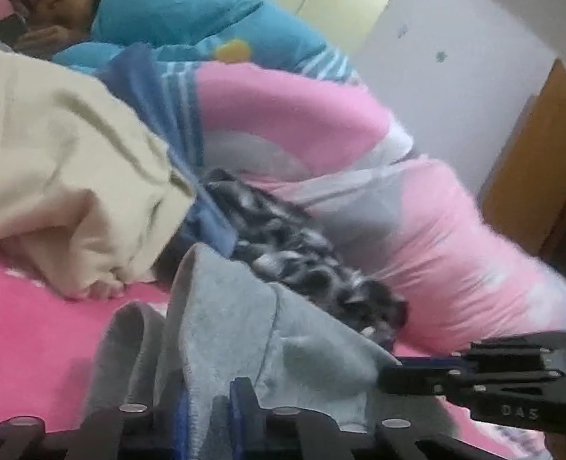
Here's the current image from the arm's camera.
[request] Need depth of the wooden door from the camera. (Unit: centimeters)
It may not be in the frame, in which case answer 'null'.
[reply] It's roughly 259.9 cm from the lens.
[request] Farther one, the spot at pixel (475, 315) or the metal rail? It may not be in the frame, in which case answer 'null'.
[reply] null
